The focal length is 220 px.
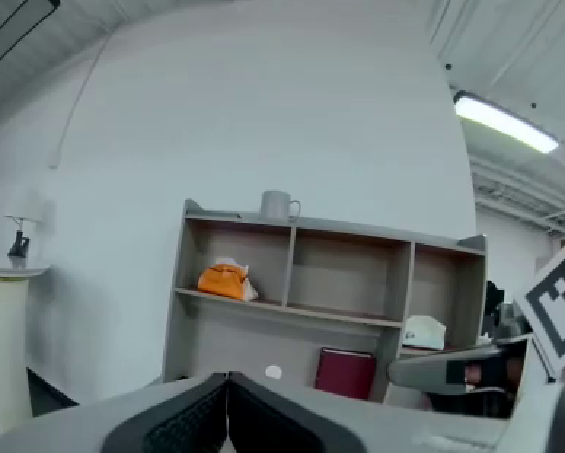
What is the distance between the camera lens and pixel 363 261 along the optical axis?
2.215ft

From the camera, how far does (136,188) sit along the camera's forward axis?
30.49 inches

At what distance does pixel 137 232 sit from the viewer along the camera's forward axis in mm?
728

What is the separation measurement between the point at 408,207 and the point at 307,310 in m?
0.478

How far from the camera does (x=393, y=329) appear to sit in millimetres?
541

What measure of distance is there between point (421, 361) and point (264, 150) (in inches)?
29.56

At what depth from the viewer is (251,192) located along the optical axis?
2.438 feet

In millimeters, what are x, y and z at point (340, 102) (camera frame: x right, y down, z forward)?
(228, -469, 818)

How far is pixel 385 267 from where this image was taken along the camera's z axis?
2.199 feet

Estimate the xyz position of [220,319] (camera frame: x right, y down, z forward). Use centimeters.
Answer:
(-19.3, 29.9, 64.2)

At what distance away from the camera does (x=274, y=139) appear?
0.788 meters

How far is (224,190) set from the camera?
0.750 metres

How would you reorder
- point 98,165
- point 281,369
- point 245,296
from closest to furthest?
point 245,296, point 281,369, point 98,165

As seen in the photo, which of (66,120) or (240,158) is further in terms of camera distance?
(66,120)

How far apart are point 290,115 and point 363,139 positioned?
0.887ft

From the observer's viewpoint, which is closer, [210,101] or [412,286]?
[412,286]

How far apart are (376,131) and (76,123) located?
5.032 ft

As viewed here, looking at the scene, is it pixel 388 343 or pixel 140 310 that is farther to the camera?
pixel 140 310

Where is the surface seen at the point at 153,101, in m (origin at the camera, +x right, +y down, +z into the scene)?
(-0.570, -0.622, 0.884)

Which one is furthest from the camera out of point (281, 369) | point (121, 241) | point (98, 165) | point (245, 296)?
point (98, 165)

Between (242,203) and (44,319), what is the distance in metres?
1.188

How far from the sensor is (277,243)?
2.293ft

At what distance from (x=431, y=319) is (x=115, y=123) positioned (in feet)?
4.873
